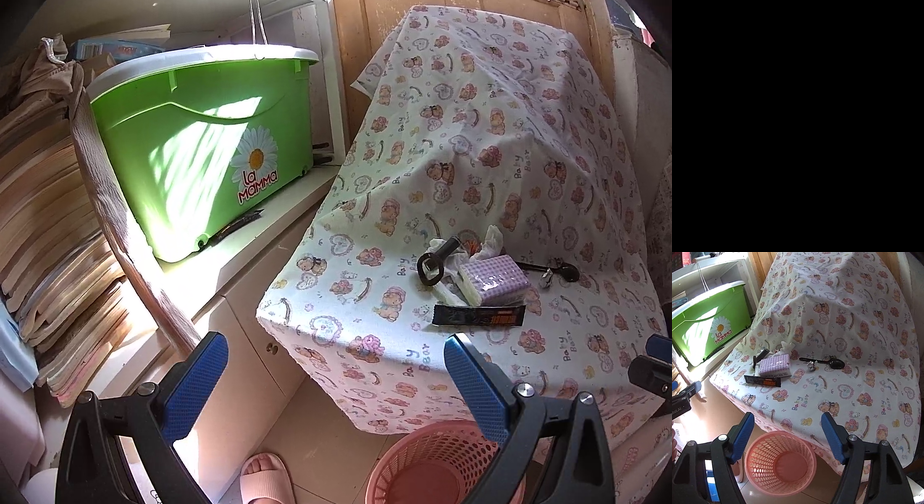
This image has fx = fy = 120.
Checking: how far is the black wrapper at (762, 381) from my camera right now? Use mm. 262 mm from the camera.
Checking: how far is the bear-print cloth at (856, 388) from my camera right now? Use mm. 220 mm from the camera.
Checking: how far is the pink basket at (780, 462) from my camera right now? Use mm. 474 mm from the camera.
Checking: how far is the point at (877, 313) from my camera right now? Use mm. 235 mm from the camera.
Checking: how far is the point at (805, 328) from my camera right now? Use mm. 285 mm from the camera.
